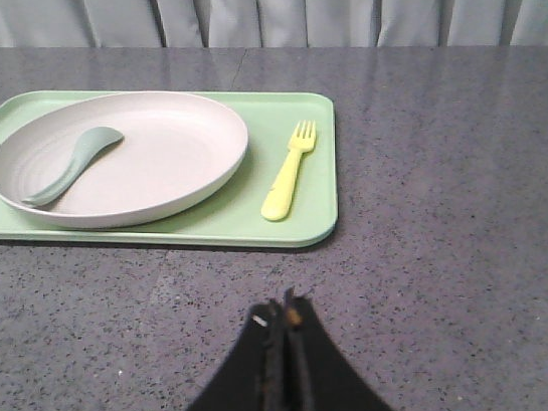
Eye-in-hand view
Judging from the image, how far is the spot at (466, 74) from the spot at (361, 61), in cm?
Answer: About 13.7 centimetres.
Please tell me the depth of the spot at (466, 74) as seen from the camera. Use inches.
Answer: 24.9 inches, roughly.
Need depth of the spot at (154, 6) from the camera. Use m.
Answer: It's roughly 0.750 metres from the lens.
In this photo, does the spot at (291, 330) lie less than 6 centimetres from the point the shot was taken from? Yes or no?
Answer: No.
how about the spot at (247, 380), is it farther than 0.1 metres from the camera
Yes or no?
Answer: No.
